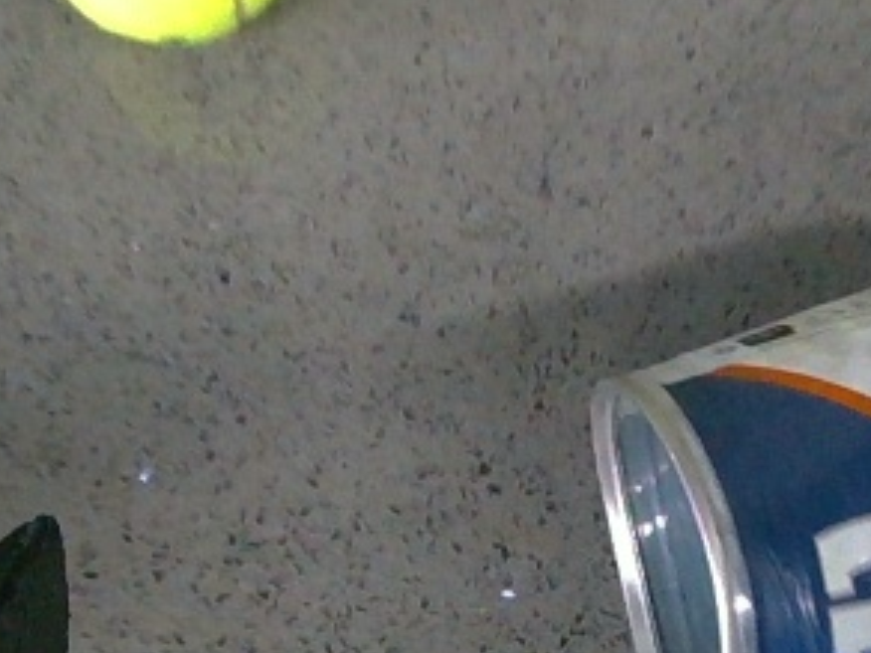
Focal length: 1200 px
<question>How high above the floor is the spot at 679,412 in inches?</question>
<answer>about 2.7 inches</answer>
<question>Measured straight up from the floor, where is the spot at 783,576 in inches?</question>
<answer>about 3.1 inches</answer>
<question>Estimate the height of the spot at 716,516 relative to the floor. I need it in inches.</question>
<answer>about 3.0 inches</answer>
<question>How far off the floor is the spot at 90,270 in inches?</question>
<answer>about 0.0 inches</answer>
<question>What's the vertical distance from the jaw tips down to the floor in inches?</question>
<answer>about 6.6 inches</answer>
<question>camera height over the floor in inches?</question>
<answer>about 10.6 inches</answer>
